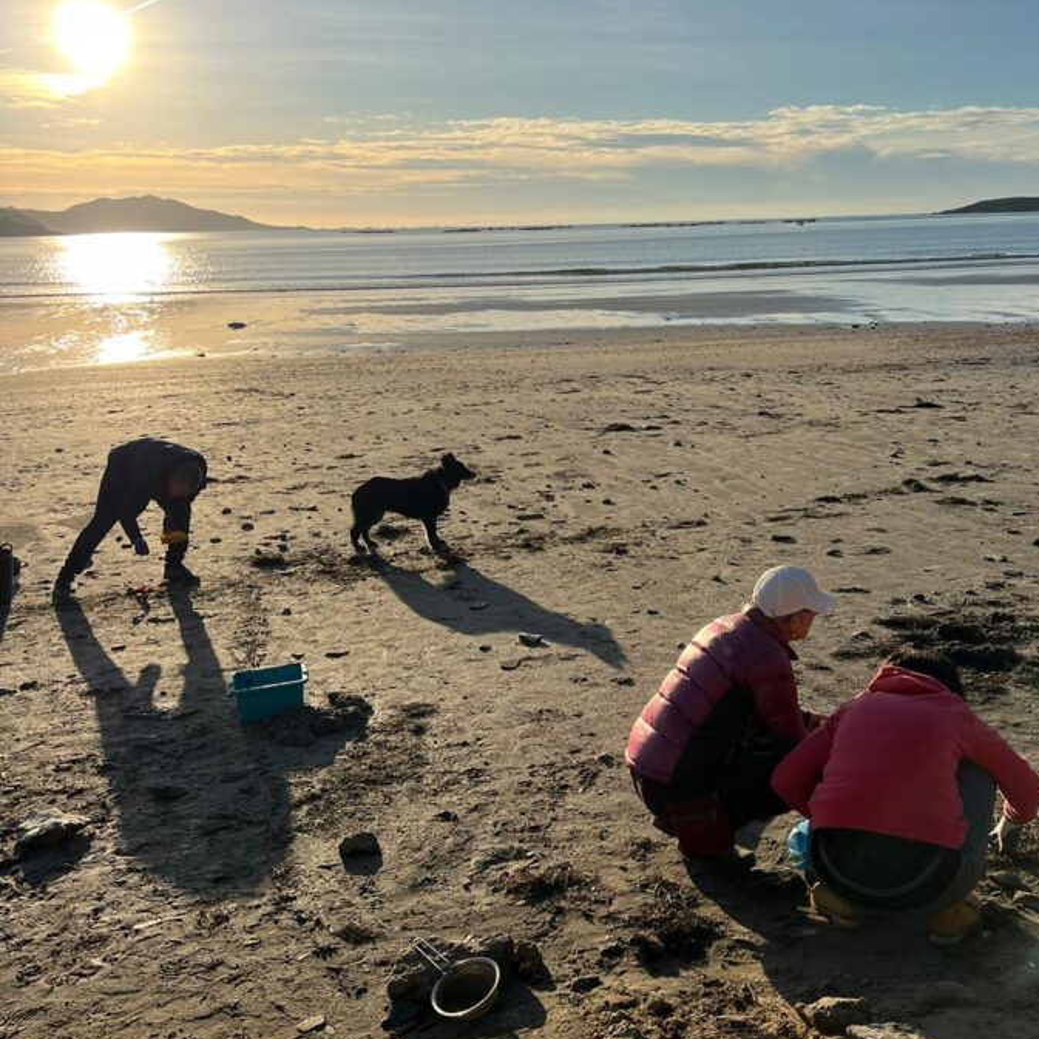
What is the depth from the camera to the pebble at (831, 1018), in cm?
403.9
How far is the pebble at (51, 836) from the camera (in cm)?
550.8
